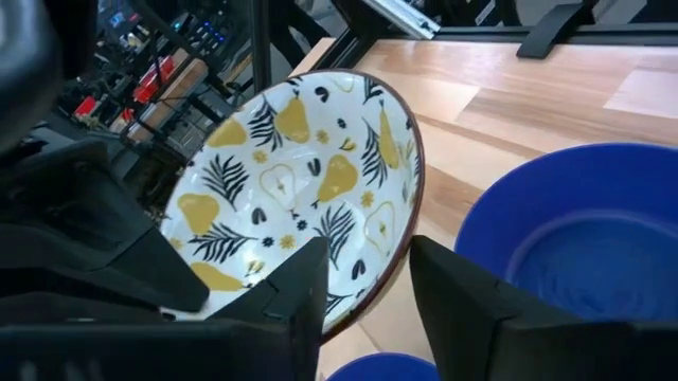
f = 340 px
Can you tell how far the blue bowl at pixel (x=570, y=227) is from the camera?
Roughly 19.7 cm from the viewpoint.
need to line up on the patterned bowl at pixel (x=304, y=173), how much each way
Needs 2.9 cm to the left and 0.6 cm up to point at the patterned bowl at pixel (x=304, y=173).
What is the forward (approach-axis) distance from the jaw tips to the patterned bowl at pixel (x=304, y=173)?
7.0 cm forward.
what sideways move puts the gripper in line with the blue bowl at pixel (x=570, y=227)?
Roughly 12.2 cm to the right.
